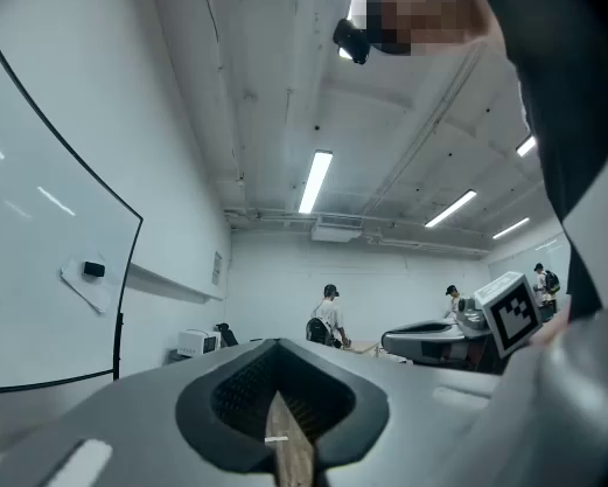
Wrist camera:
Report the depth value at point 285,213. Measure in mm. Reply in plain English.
Relative to the camera, point 285,213 sits at a depth of 3698 mm.
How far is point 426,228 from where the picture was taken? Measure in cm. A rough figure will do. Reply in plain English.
The depth of point 426,228 is 456 cm.
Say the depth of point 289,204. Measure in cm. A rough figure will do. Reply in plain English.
Along the camera's viewing axis, point 289,204 is 367 cm out.
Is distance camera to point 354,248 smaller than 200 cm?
no
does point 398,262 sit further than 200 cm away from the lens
yes
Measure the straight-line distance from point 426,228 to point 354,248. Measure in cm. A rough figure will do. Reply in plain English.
Straight-line distance, point 426,228 to point 354,248: 230 cm.
